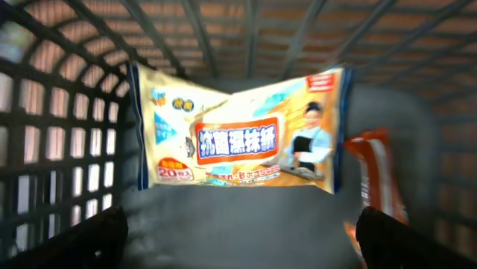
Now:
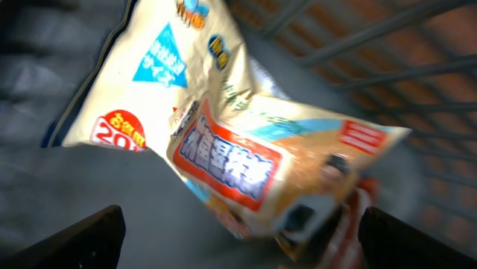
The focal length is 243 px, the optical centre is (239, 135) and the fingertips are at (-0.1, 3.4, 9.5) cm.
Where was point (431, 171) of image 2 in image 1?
[430, 101]
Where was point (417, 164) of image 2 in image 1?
[419, 100]
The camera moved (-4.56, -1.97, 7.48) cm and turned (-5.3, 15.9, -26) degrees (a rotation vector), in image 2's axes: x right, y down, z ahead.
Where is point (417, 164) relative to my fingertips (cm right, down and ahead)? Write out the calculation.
In image 1: (419, 100)
Lens distortion: small
With the camera's turn undone = (419, 100) rotated by (5.3, -15.9, 26) degrees = (335, 142)
Parallax in x = 335 − 417 = -82 px
Pixels from centre = 335 − 239 = 96 px
Depth = (focal length × move right − pixels from centre × move ahead) / parallax = (243 × (-4.56) − 96 × 7.48) / (-82) = (-1108.08 − 718.08) / (-82) = -1826.16 / (-82) = 22.3 cm
Right of the camera ≈ 16.5 cm
Down from the camera ≈ 2.8 cm
From the fingertips = (right, down, depth) − fingertips = (16.5, 2.8, 22.3) − (-0.1, 3.4, 9.5) = (16.6, -0.6, 12.8) cm
Between the fingers? no
